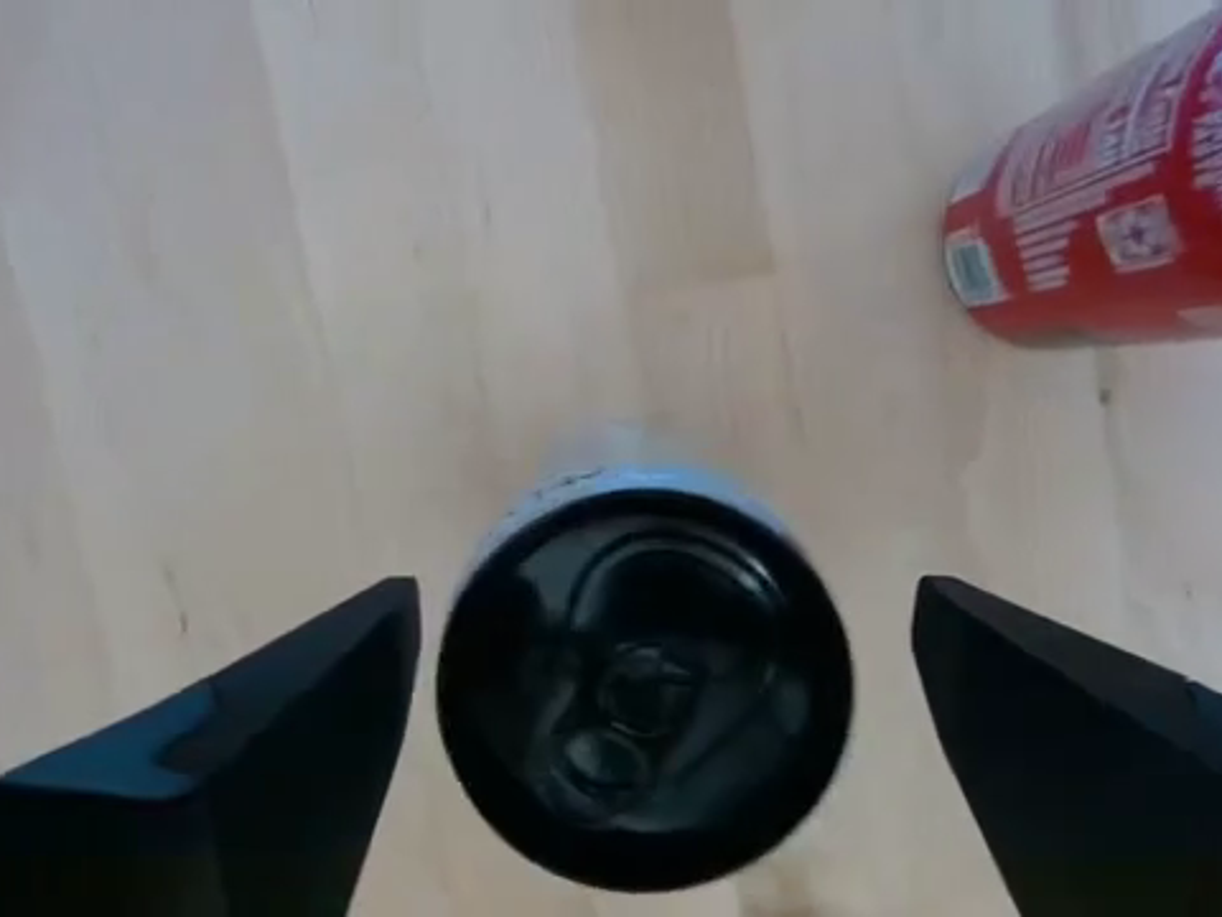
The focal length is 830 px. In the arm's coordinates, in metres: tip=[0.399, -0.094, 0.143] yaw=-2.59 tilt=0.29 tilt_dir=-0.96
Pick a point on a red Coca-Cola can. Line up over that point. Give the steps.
Red Coca-Cola can: pixel (1172, 215)
Going straight down, the gripper lands at: (658, 611)
Gap right in the picture ≈ 0.097 m
Gap up in the picture ≈ 0.062 m
Picture right, in the arm's axes = (cos(yaw), sin(yaw)) = (cos(-2.59), sin(-2.59)) = (-0.852, -0.524)
Picture up, in the arm's axes = (-sin(yaw), cos(yaw)) = (0.524, -0.852)
Move = gap right × picture right + gap up × picture up = 0.097 × (-0.852, -0.524) + 0.062 × (0.524, -0.852) = (-0.050, -0.104) m
Goal = tip + move = (0.399, -0.094) + (-0.050, -0.104) = (0.349, -0.198) m
Distance to move = √((-0.050)² + (-0.104)²) = 0.115 m
Already lined up (within 0.02 m)? 0.115 ≥ 0.02, so no
